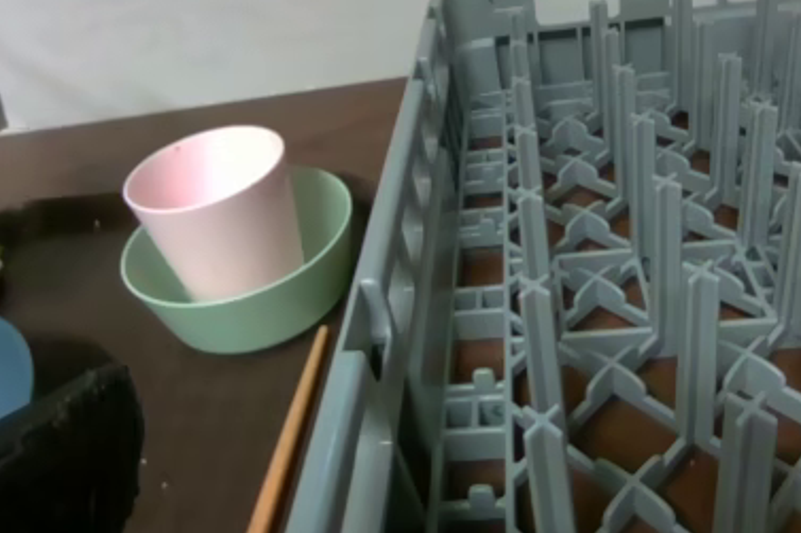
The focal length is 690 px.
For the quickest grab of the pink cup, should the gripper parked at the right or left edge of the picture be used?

Left.

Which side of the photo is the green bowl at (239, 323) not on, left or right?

Right.

